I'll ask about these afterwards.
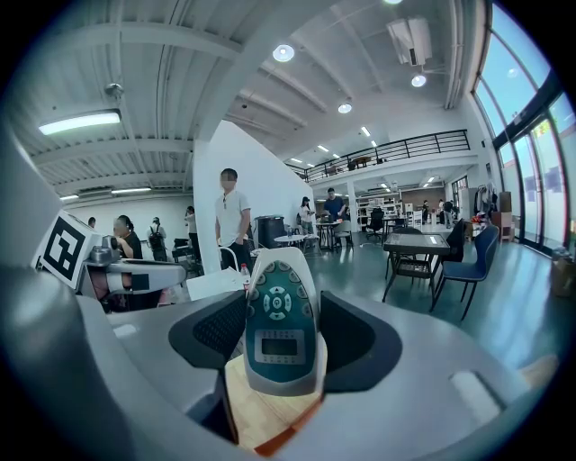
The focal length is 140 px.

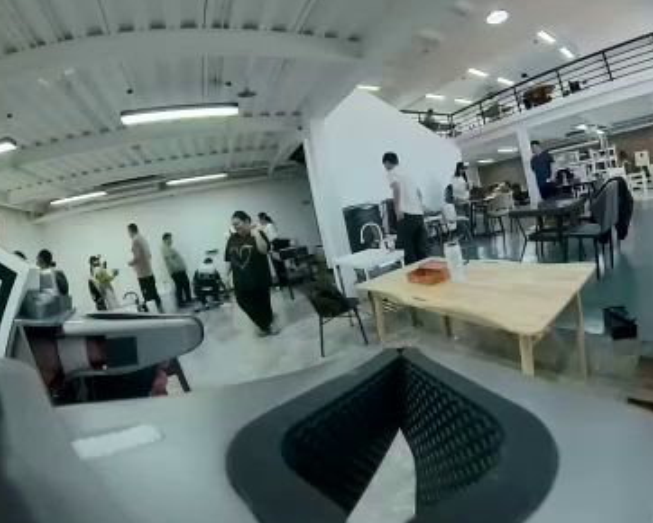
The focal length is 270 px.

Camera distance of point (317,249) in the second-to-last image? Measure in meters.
3.68

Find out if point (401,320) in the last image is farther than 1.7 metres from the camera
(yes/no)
Yes

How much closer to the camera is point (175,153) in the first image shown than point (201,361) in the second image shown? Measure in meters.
0.99

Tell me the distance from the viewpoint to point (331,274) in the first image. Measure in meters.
2.10

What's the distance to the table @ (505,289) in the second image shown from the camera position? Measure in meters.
1.13

